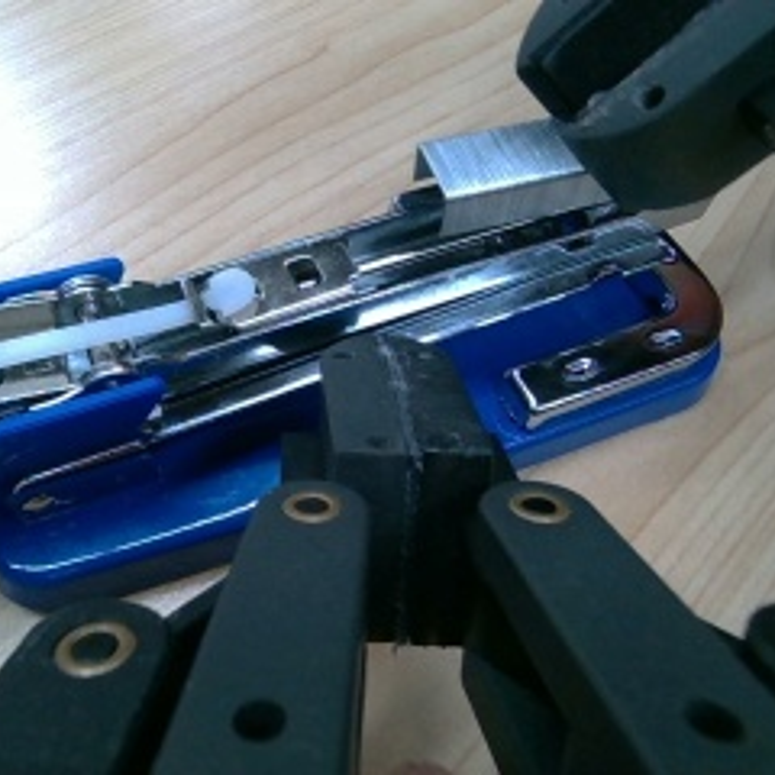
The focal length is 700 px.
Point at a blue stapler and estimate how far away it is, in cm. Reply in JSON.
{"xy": [85, 395], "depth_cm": 9.2}
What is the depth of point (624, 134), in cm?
8.6
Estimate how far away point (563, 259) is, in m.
0.118
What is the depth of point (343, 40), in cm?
19.9
